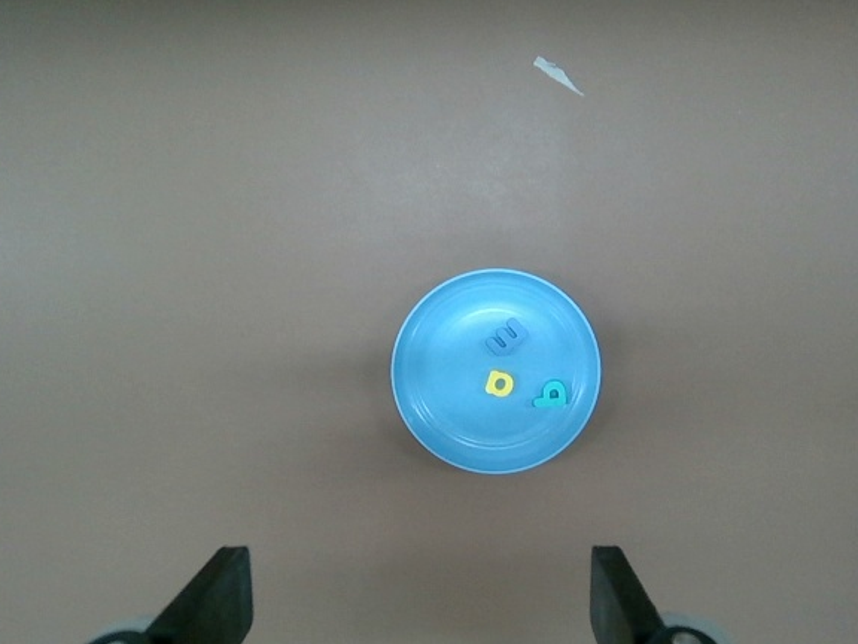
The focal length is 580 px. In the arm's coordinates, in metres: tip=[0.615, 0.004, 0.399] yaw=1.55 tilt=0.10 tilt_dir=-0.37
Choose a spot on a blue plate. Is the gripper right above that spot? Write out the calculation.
Blue plate: pixel (495, 360)
Going straight down, the gripper lands at: (463, 328)
Offset right in the picture ≈ 0.031 m
Offset up in the picture ≈ -0.031 m
Picture right, in the arm's axes = (cos(yaw), sin(yaw)) = (cos(1.55), sin(1.55)) = (0.021, 1.000)
Picture up, in the arm's axes = (-sin(yaw), cos(yaw)) = (-1.000, 0.021)
Move = offset right * picture right + offset up * picture up = 0.031 * (0.021, 1.000) + (-0.031) * (-1.000, 0.021) = (0.032, 0.030) m
New position = tip + move = (0.615, 0.004) + (0.032, 0.030) = (0.647, 0.034) m
Length of the move = sqrt(0.032^2 + 0.030^2) = 0.044 m
Lined up (within 0.02 m)? 0.044 >= 0.02, so no
